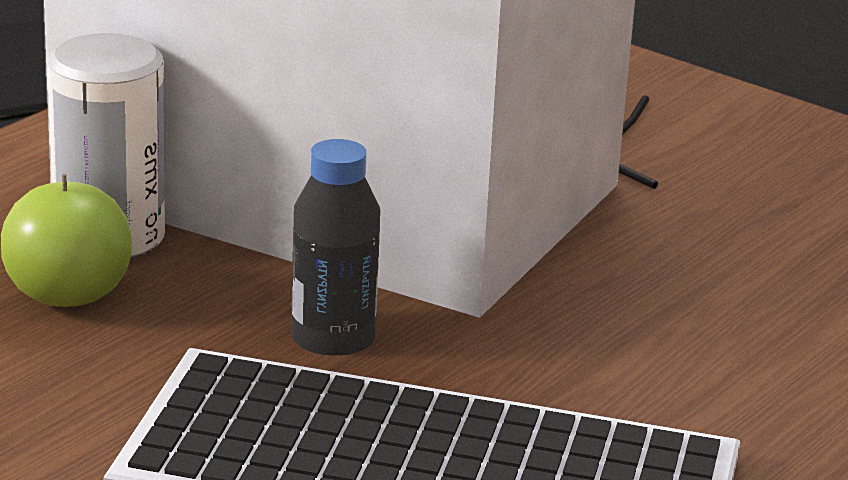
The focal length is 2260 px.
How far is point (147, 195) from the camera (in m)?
1.323
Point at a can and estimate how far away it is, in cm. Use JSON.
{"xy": [112, 126], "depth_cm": 129.0}
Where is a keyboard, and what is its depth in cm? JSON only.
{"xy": [387, 433], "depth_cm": 115.5}
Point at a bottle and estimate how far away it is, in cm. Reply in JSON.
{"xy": [335, 253], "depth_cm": 122.3}
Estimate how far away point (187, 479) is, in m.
1.116
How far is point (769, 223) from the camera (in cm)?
141.8
